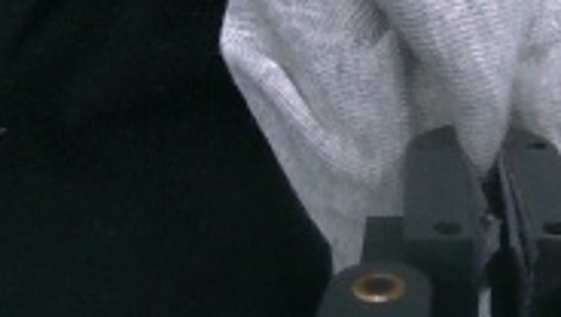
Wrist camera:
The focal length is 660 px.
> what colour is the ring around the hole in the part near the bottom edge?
The ring is a brassy gold colour.
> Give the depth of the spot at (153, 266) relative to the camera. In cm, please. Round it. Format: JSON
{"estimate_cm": 14}
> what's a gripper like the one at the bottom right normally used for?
Grasping and holding objects
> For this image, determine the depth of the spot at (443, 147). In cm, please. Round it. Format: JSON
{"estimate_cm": 11}
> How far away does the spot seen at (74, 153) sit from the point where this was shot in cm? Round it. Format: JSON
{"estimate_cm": 14}
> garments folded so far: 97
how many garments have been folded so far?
97 garments
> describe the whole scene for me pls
A dark gripper at the bottom right is up against a bunched piece of light grey knitted fabric, with some of the cloth between its jaws. The left side of the view is a plain, very dark background.
